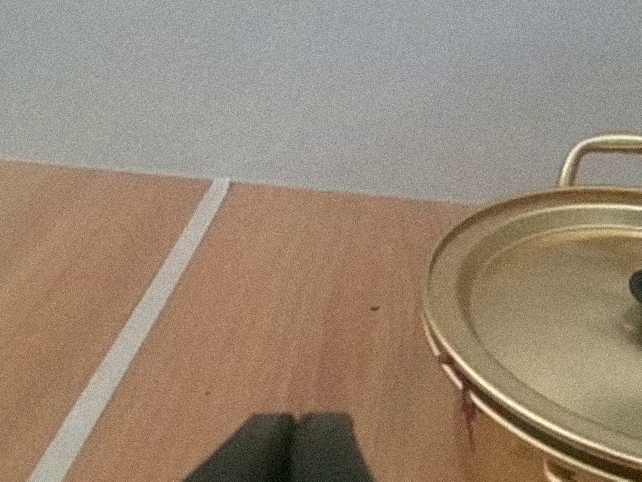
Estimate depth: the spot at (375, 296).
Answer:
16.2 inches
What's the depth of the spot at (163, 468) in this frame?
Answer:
12.3 inches
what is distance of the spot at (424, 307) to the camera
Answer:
10.7 inches
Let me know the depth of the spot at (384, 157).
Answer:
19.3 inches
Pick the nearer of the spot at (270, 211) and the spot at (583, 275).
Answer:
the spot at (583, 275)
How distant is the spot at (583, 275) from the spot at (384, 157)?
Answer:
8.4 inches
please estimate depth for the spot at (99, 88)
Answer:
19.8 inches
